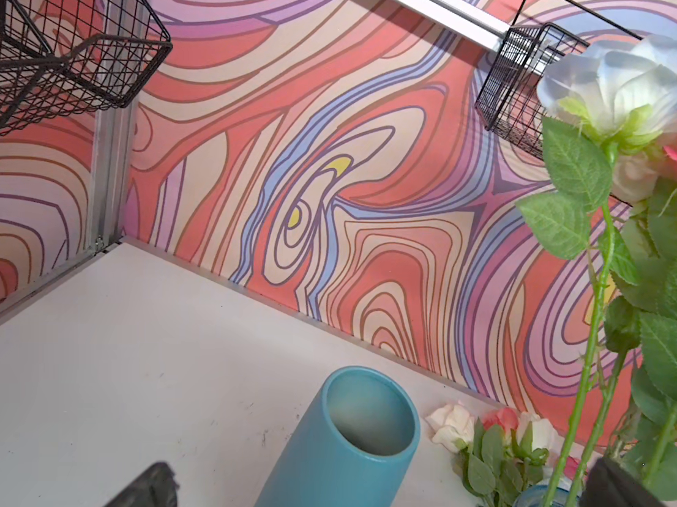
Is the white flower at (451, 422) narrow enough for the fingers, given they open to 9cm? Write 1 for yes and 0 for no. 1
Which way does the white flower at (451, 422) need to move, left or right, to be horizontally centred in the photo? Left
